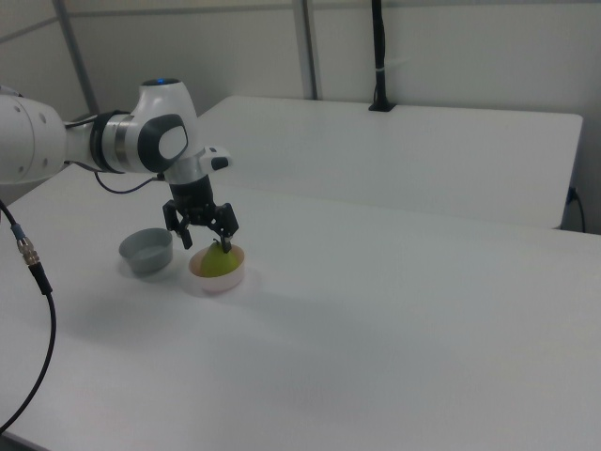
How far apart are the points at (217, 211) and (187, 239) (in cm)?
11.7
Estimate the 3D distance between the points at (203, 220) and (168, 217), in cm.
8.5
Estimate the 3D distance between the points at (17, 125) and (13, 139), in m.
0.019
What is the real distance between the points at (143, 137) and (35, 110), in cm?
20.9
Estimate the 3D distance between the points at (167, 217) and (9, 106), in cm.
47.7
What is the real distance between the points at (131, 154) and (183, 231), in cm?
27.5
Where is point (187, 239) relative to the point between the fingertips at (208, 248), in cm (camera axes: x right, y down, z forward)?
-4.3, -1.9, 0.6
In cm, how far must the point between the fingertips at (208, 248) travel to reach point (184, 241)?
4.9
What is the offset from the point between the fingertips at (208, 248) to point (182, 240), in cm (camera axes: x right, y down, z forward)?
-5.1, -1.7, -0.2
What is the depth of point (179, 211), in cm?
111.5
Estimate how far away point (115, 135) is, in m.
0.916
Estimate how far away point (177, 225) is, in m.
1.152
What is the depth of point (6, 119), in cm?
66.6
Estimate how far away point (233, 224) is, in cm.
110.6
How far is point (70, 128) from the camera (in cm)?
90.6
